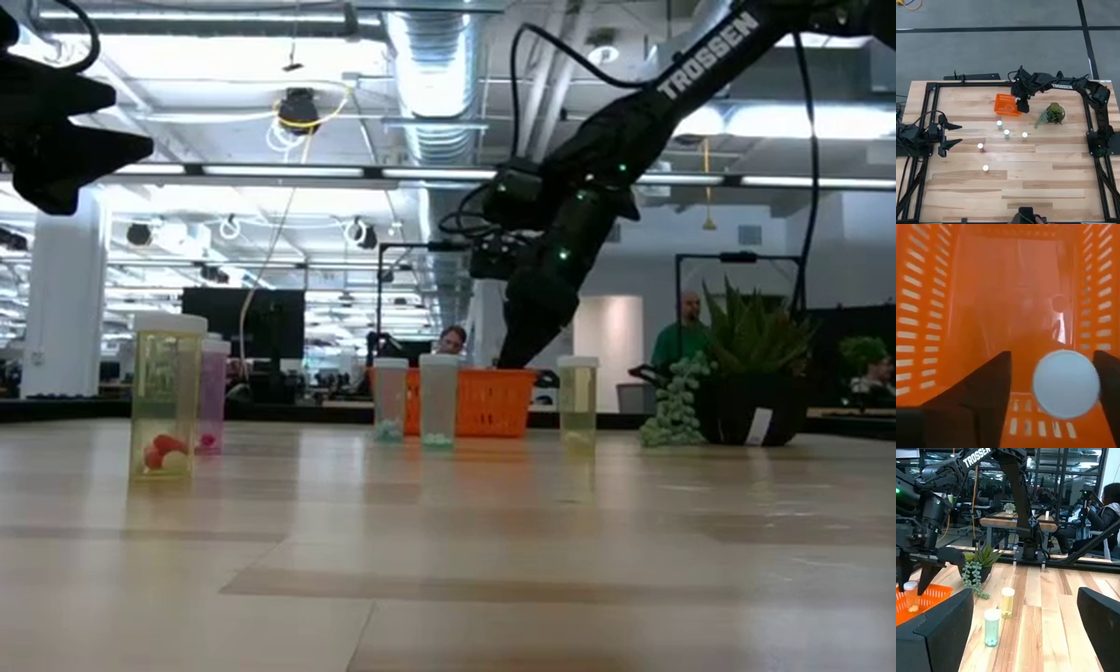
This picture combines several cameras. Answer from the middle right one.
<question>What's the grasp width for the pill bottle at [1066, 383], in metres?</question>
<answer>approx. 0.022 metres</answer>
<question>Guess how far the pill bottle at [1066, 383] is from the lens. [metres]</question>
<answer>approx. 0.077 metres</answer>
